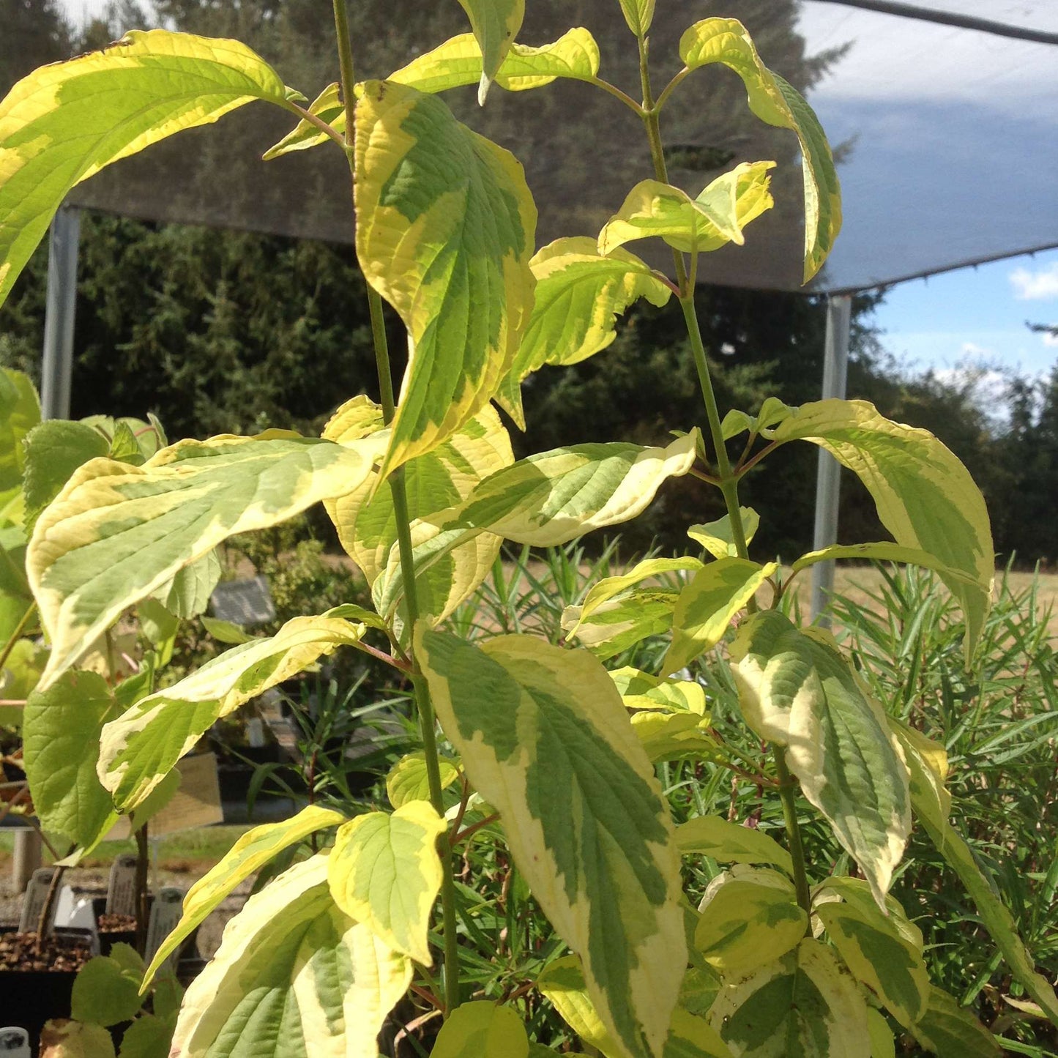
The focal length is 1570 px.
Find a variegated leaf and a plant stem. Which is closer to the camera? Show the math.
Variegated leaf: pixel (441, 255), depth ~ 44.4 cm
Plant stem: pixel (690, 320), depth ~ 55.5 cm
Comparison: 44.4 < 55.5
Closer to the camera: variegated leaf
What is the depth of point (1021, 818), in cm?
80.8
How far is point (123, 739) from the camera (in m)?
0.540
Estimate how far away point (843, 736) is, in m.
0.496
